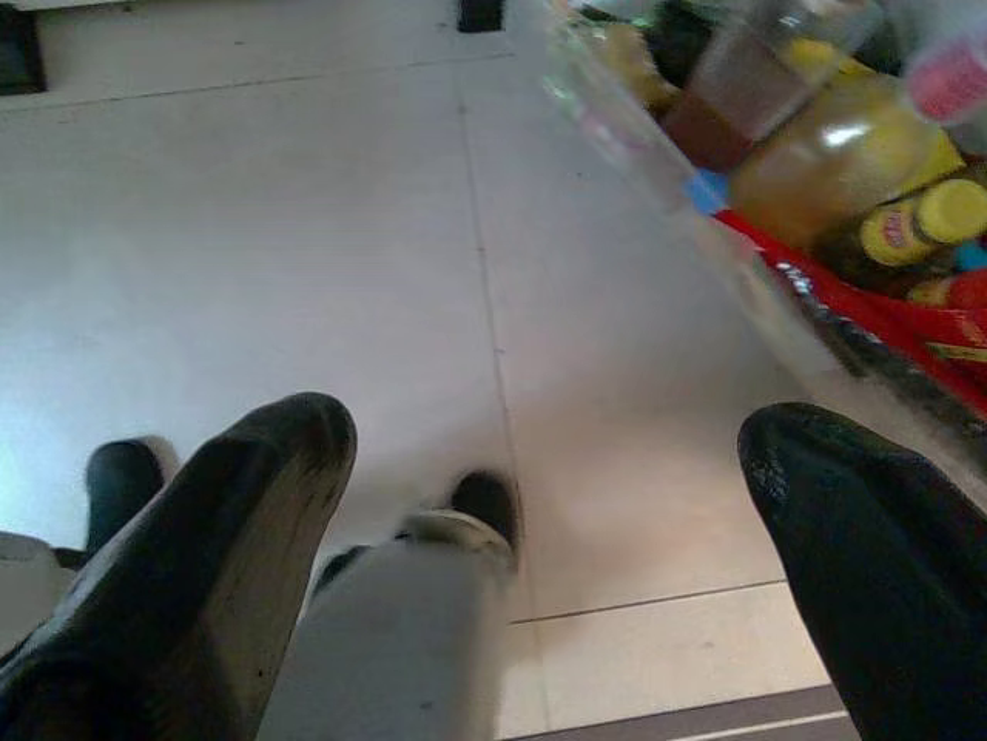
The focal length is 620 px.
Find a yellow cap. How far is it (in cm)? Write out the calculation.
Position in the image: (953, 212)
Edges: (951, 179), (951, 243)
Span in the image = 243 − 179 = 64 px
Physical span ≈ 2.8 cm
Depth = focal length × physical span ÷ span in the image = 620 × 2.8 ÷ 64 = 27.1 cm
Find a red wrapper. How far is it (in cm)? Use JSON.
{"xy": [879, 317], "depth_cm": 29.4}
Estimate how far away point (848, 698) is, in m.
0.08
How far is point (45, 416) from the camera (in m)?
0.61
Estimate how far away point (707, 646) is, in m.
0.59
